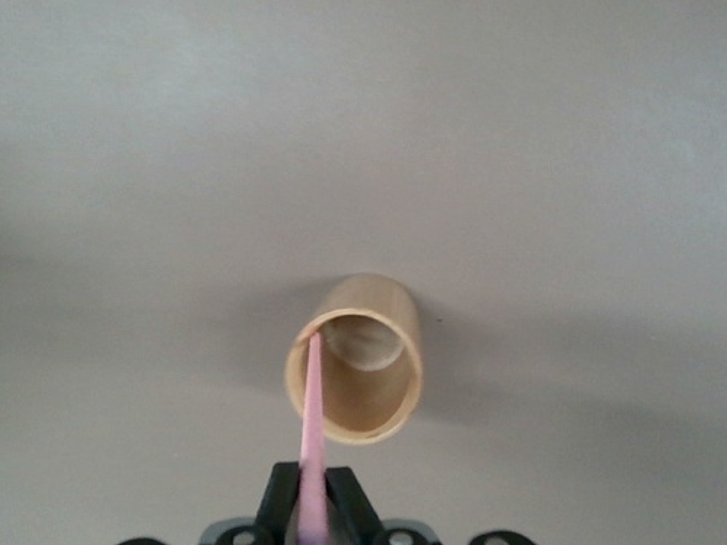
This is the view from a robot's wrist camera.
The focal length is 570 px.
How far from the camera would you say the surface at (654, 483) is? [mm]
457 mm.
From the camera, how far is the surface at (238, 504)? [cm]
49.1 cm.
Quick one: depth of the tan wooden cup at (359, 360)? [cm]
43.6 cm.
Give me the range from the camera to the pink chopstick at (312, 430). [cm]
18.0 cm.
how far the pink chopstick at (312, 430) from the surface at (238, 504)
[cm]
36.1 cm.
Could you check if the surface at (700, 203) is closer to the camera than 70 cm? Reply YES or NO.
YES.
